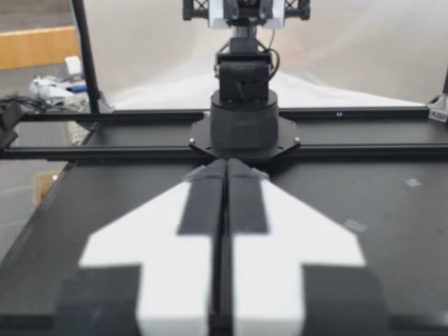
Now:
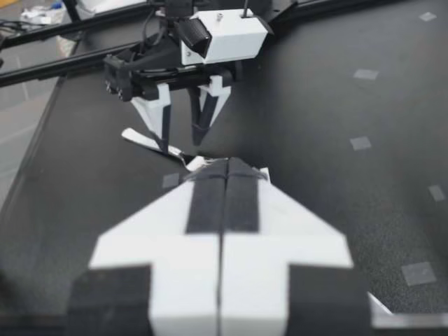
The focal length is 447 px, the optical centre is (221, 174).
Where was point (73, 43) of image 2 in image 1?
[88, 132]
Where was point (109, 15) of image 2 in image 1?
[127, 114]
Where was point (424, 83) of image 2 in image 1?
[406, 246]
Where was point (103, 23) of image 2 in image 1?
[120, 120]
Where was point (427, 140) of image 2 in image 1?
[404, 303]
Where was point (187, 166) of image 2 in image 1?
hidden
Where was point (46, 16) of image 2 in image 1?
[56, 87]
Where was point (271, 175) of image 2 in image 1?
hidden
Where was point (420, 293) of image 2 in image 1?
out of view
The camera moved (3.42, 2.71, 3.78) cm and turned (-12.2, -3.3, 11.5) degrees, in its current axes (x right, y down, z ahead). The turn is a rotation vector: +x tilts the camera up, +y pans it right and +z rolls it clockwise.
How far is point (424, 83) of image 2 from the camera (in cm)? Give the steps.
Same point in image 1: (406, 246)
Lens distortion: small
With the camera's turn undone = (406, 246) rotated by (12.2, 3.3, -11.5) degrees = (438, 110)
Shift in y = 110 - 83 = 27 px
Pixels from centre = 110 - 174 = -64 px
Depth = (focal length * move down - pixels from centre * move ahead) / shift = (447 * 2.71 - (-64) * 3.78) / 27 = (1211.37 - (-241.92)) / 27 = 1453.29 / 27 = 53.8 cm
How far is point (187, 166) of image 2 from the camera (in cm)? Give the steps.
Same point in image 1: hidden, so can't triangulate
Depth by eye ≈ 51.4 cm
